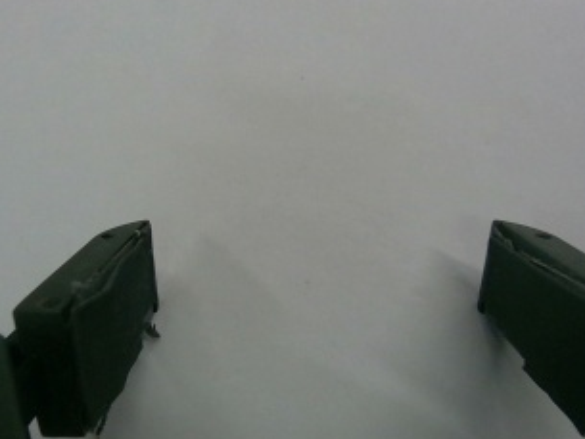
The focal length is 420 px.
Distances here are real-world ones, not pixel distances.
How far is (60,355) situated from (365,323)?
67 mm

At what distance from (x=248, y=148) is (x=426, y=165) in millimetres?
53

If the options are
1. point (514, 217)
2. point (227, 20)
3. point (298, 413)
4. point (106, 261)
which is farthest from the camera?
point (227, 20)

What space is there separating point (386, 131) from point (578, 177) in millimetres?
57

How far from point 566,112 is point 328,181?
84 mm

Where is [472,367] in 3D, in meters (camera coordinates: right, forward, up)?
(0.042, 0.097, -0.034)

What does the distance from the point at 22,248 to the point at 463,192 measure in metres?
0.12

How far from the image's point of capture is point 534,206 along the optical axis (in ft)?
0.39

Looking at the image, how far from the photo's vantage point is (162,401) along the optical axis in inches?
3.61

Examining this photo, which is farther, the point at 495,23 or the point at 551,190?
the point at 495,23

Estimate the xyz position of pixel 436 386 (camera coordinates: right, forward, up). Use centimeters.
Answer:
(3.3, 9.5, -3.8)

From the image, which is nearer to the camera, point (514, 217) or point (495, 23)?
point (514, 217)

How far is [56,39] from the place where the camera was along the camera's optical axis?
147mm

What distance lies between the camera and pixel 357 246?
0.11 metres

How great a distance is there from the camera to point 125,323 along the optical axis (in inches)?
2.89

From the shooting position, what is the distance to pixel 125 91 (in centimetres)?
13.6

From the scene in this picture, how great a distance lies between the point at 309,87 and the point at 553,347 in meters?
0.10

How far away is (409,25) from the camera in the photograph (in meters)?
0.15

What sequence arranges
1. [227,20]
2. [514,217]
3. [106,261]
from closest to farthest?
[106,261] → [514,217] → [227,20]

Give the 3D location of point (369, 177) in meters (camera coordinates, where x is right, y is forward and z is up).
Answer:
(0.022, 0.122, 0.012)

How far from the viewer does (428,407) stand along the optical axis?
0.305 ft

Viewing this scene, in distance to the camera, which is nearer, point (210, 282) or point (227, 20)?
point (210, 282)

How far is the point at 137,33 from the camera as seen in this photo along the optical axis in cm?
15.0
